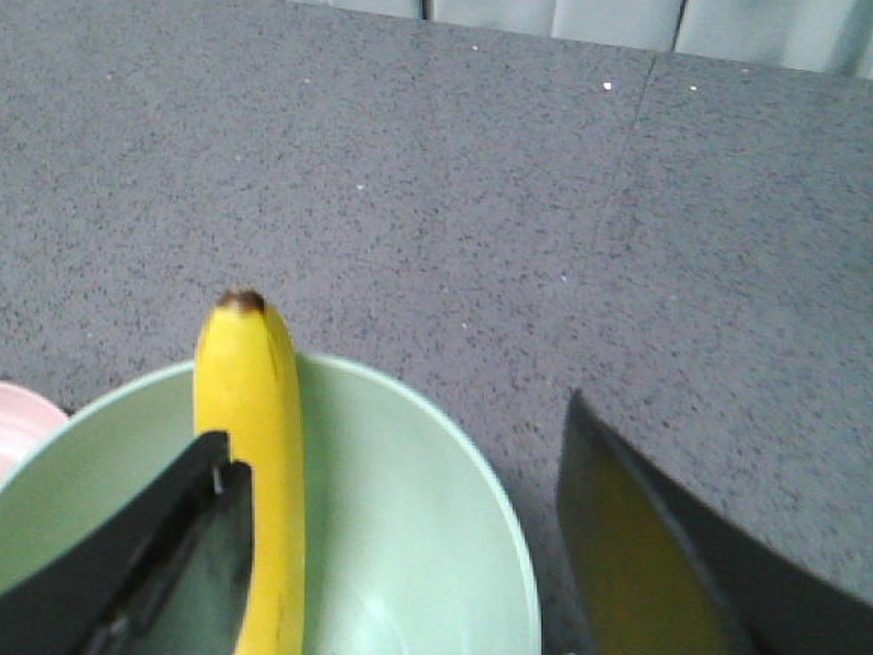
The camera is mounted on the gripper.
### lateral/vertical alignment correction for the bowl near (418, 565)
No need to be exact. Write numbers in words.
Right by one centimetre, then down by fifteen centimetres

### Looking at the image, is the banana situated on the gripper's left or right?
Left

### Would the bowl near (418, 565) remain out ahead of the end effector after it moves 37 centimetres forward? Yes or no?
No

